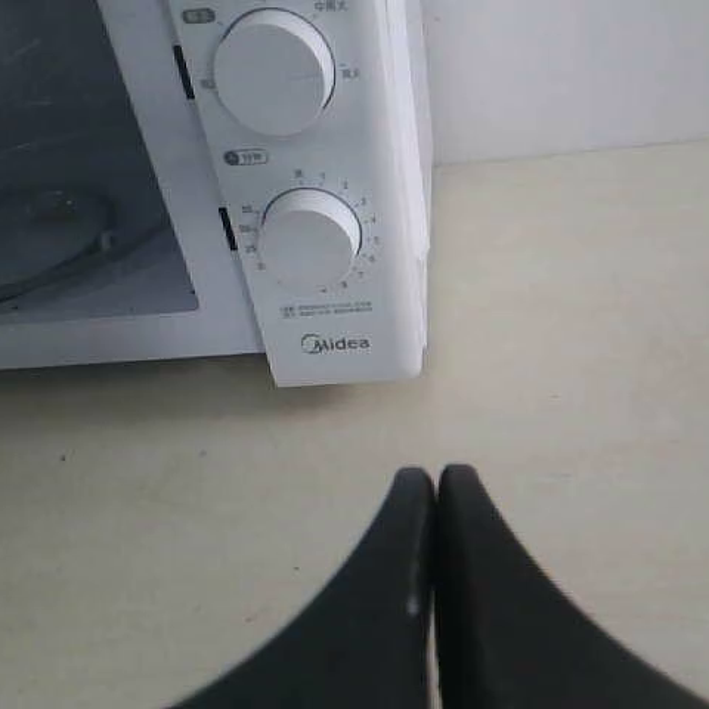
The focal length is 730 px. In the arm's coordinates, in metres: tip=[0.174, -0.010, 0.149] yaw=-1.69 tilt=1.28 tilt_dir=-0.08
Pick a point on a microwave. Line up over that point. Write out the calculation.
Microwave: at (201, 173)
Going straight down, the gripper lands: below the picture
Offset right in the picture ≈ -0.113 m
Offset up in the picture ≈ 0.233 m
Picture right, in the arm's axes = (cos(yaw), sin(yaw)) = (cos(-1.69), sin(-1.69)) = (-0.119, -0.993)
Picture up, in the arm's axes = (-sin(yaw), cos(yaw)) = (0.993, -0.119)
Move = offset right × picture right + offset up × picture up = -0.113 × (-0.119, -0.993) + 0.233 × (0.993, -0.119) = (0.245, 0.084) m
Target = tip + move = (0.174, -0.010) + (0.245, 0.084) = (0.419, 0.074) m
Distance to move = √(0.245² + 0.084²) = 0.259 m
Lined up already (within 0.02 m)? 0.259 ≥ 0.02, so no
